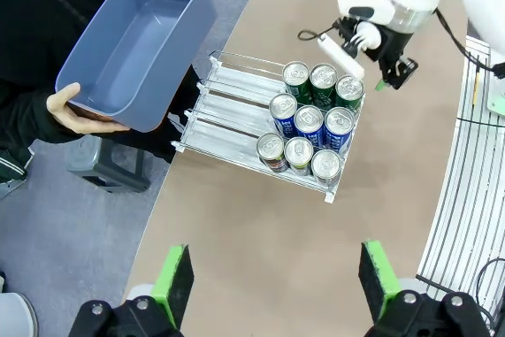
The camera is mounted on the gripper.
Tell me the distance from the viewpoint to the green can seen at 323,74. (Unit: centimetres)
Approx. 56.9 cm.
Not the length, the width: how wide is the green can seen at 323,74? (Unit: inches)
Approx. 1.6 in.
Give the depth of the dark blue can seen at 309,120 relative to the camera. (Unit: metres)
Approx. 0.550 m.
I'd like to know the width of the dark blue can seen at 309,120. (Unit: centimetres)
Approx. 4.6 cm.
